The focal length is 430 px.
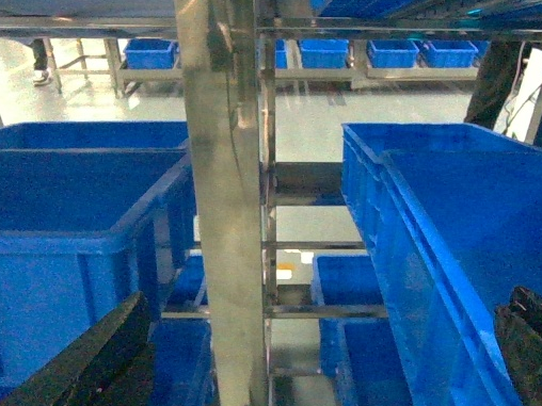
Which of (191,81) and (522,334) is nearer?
(522,334)

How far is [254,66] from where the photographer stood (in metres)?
0.212

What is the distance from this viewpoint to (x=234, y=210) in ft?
0.826

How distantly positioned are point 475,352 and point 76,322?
1.119 feet

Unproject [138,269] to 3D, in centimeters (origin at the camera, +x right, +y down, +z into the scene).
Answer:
(-13.0, 6.6, 43.4)

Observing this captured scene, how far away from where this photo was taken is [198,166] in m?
0.240

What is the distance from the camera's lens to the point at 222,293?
11.16 inches

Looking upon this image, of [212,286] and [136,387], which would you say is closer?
[136,387]

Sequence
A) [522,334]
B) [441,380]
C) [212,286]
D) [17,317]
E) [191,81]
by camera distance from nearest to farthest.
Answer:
[522,334] → [191,81] → [212,286] → [441,380] → [17,317]

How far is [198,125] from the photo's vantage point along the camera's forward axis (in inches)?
9.00

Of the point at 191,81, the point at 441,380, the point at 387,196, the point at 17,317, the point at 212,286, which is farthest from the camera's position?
the point at 387,196

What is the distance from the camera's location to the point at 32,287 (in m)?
0.397

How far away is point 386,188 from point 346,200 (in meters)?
0.380

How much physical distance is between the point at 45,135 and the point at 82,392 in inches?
44.13

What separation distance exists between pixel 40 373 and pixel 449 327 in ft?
1.032

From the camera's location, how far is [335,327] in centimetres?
95.2

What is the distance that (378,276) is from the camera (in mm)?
596

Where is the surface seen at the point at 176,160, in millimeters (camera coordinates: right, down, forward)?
(-150, -68, 700)

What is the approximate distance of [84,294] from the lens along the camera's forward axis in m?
0.396

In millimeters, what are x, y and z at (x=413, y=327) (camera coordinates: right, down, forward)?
(145, 127, 433)

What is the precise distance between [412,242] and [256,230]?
0.782 feet

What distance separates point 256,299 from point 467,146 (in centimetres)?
90.6

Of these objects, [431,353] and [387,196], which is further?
[387,196]
